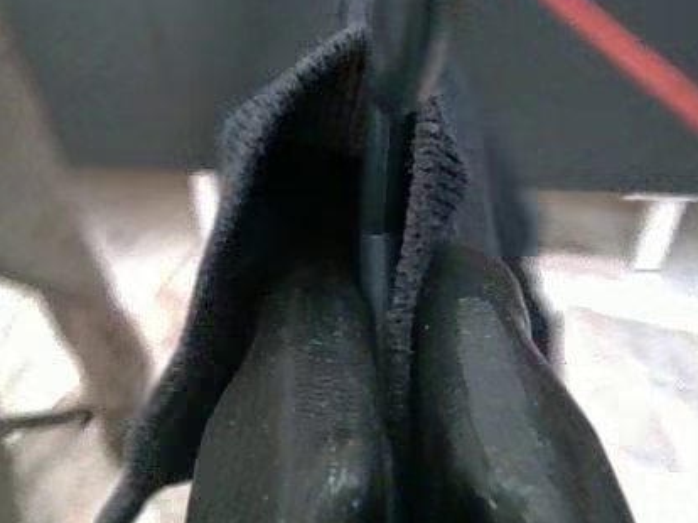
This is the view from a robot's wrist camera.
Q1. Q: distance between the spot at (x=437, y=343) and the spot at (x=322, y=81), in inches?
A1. 1.2 in.

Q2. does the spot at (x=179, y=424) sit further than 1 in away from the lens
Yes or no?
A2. Yes.

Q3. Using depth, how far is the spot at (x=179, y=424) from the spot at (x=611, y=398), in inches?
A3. 35.6 in.

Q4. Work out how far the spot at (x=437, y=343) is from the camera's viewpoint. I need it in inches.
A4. 2.6 in.

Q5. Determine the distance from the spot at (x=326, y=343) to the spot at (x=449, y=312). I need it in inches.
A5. 0.5 in.

